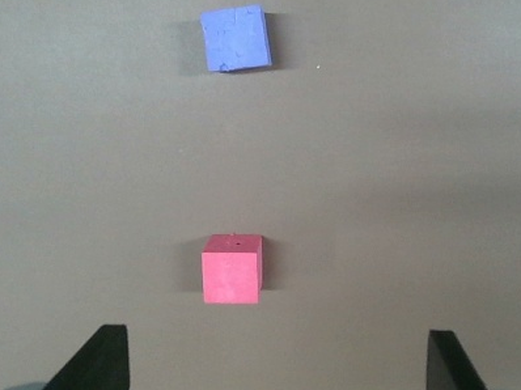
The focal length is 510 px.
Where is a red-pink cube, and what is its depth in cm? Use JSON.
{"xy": [231, 268], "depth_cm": 55.1}
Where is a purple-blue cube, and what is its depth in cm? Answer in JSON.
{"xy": [237, 39], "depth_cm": 50.3}
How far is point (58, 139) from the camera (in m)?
0.579
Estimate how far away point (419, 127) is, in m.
0.581
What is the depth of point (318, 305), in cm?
61.9
